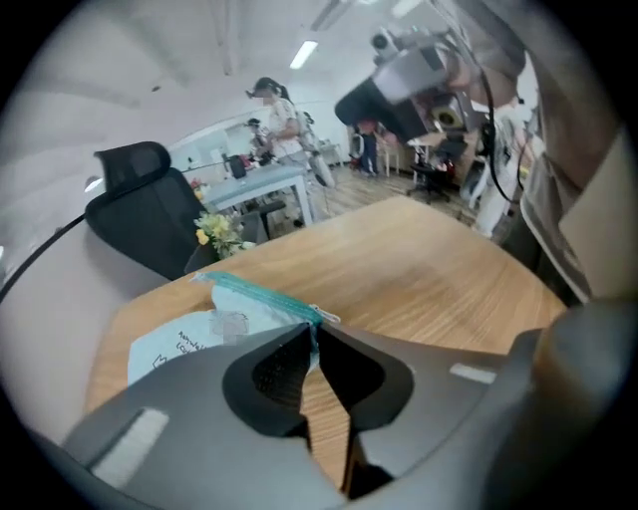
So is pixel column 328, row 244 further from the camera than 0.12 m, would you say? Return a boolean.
True

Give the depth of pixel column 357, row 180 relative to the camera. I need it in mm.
About 3094 mm

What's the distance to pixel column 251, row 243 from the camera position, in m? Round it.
About 0.63 m

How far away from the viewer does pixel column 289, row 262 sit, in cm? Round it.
About 22 cm

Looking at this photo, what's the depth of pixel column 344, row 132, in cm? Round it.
About 436 cm

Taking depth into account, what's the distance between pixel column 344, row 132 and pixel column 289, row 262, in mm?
About 5959 mm

